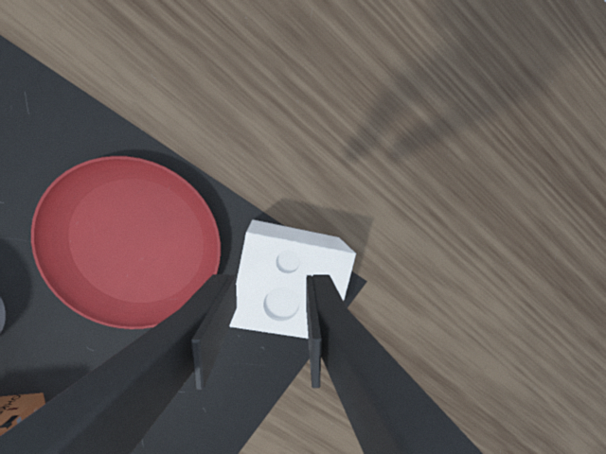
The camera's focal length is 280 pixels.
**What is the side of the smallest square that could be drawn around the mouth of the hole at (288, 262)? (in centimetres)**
1.9 cm

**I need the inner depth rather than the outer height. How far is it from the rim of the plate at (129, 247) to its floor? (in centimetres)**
1.6 cm

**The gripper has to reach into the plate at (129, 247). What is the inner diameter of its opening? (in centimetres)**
14.9 cm

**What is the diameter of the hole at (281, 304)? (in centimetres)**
2.9 cm

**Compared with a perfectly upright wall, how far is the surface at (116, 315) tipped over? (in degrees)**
46 degrees

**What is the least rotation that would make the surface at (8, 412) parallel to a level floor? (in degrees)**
90 degrees

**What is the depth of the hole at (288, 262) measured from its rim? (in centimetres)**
0.4 cm

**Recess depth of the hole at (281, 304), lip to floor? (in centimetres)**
0.5 cm

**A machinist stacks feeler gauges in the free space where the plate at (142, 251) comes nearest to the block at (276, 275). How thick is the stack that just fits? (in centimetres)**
2.1 cm

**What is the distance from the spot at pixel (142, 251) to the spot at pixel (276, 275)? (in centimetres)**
13.6 cm

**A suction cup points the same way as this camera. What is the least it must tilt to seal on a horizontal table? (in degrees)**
12 degrees

